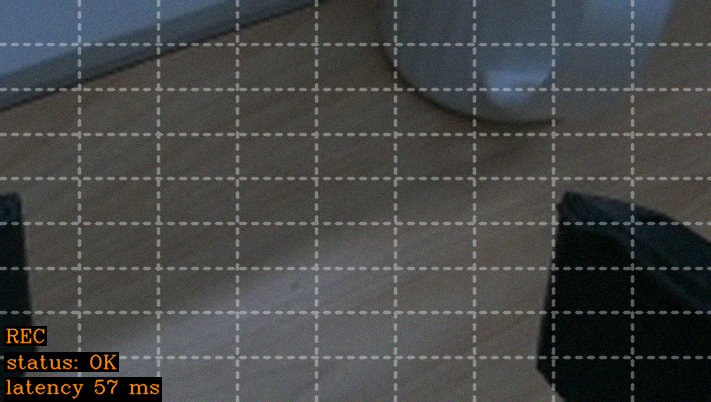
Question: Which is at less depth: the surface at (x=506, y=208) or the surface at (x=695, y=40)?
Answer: The surface at (x=506, y=208)

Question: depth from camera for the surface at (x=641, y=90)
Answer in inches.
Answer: ~11.6 in

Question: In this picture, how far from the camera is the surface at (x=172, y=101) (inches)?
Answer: ~10.2 in

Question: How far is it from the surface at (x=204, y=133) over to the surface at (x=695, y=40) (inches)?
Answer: ~7.6 in

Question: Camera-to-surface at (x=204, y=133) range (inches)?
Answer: ~9.9 in

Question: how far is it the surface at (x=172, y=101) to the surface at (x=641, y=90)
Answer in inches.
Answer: ~6.5 in

